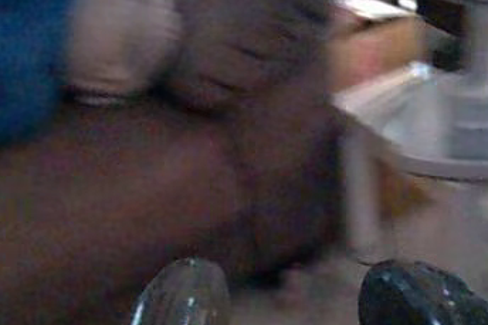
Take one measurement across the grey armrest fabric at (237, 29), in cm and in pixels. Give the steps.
True size ≈ 21.0 cm
Edge pixels: (185, 28), (326, 31)
Size in pixels = √((326 − 185)² + (31 − 28)²) = 141 px
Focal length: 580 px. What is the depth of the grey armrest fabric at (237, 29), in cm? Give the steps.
Depth = focal length × true size ÷ size in pixels = 580 × 21.0 ÷ 141 = 86.4 cm
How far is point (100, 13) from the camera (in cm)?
83.5
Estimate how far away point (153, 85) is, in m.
0.902
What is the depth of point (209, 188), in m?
0.884
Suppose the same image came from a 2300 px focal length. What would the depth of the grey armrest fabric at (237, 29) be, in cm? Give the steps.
Depth = focal length × true size ÷ size in pixels = 2300 × 21.0 ÷ 141 = 342.6 cm
